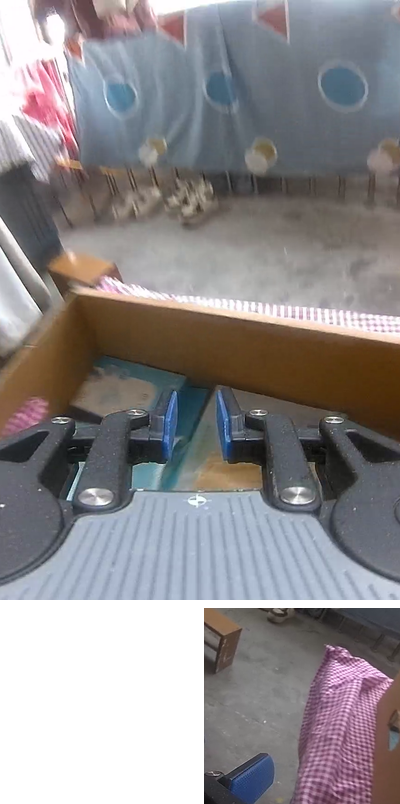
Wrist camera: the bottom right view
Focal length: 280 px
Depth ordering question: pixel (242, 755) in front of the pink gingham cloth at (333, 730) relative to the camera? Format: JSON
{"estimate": false}
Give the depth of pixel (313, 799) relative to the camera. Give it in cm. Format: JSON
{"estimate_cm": 30.6}
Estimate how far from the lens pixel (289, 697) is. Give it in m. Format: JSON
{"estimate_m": 1.183}
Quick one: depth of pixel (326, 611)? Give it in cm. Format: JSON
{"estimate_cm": 180.2}
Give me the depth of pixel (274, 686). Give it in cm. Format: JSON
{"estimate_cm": 119.6}
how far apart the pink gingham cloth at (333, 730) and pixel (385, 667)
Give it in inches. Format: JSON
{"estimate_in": 59.2}
